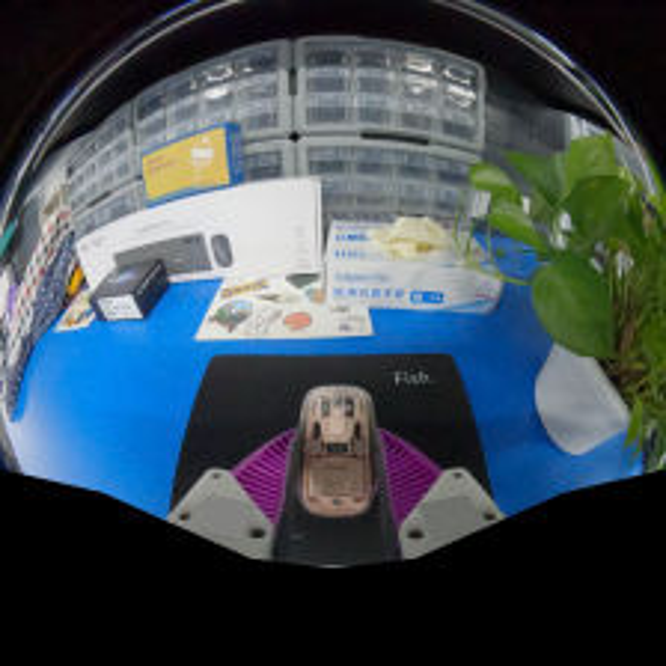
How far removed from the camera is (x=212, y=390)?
0.750ft

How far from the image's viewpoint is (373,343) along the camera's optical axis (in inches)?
10.86

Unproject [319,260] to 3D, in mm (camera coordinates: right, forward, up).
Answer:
(-20, 358, 102)

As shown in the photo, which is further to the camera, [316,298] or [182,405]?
[316,298]

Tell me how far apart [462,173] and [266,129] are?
30.2 centimetres

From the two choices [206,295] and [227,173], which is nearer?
[227,173]

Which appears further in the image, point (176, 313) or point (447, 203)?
point (447, 203)

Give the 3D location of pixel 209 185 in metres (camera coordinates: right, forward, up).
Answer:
(-0.164, 0.274, 0.193)

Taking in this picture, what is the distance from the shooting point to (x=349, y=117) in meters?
0.264

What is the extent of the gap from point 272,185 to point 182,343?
0.224m

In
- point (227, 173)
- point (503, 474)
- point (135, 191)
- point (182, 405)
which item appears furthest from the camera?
point (135, 191)

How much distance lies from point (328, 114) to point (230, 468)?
16.67 inches

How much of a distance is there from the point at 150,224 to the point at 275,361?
0.304 metres

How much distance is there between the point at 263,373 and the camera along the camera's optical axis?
0.806 ft

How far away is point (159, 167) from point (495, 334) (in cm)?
50.4

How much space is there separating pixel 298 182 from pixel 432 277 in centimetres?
19.8

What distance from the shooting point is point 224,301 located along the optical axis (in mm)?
335

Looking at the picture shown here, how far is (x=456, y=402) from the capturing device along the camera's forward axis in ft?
0.706

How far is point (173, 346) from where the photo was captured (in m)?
0.278

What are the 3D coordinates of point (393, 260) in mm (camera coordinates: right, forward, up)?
(66, 272, 79)

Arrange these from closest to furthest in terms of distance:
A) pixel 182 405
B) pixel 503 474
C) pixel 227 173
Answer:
pixel 503 474, pixel 182 405, pixel 227 173

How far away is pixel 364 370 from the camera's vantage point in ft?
0.814

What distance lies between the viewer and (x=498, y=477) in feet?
0.526
